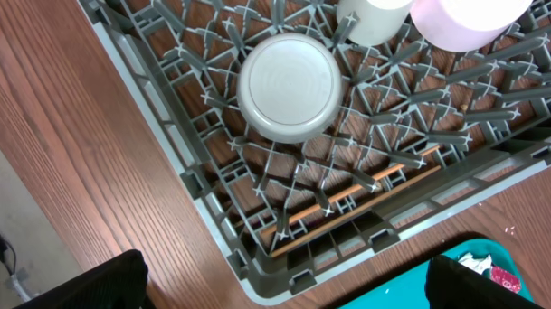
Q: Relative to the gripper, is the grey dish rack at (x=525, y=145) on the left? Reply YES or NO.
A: NO
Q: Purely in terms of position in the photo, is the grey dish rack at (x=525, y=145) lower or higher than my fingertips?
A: higher
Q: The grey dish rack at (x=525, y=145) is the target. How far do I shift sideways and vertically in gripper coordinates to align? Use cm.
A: 26.7 right, 5.4 down
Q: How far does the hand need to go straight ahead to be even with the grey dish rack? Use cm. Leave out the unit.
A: 23.3
